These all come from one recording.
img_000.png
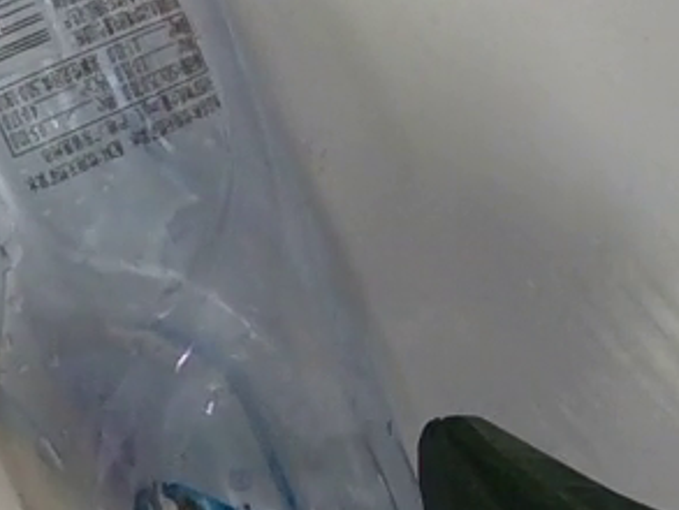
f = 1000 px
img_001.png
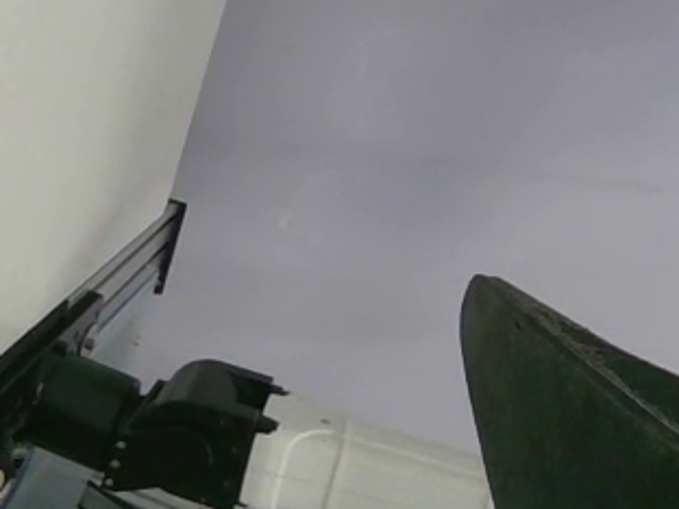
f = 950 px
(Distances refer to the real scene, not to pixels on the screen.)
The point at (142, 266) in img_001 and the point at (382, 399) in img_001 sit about 27.2cm from each other.
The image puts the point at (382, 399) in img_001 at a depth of 92.2cm.
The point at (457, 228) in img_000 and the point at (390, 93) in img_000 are 2.5cm apart.
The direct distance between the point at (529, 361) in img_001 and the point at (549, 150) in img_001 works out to 72.7cm.
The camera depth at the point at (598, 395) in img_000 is 18.4cm.
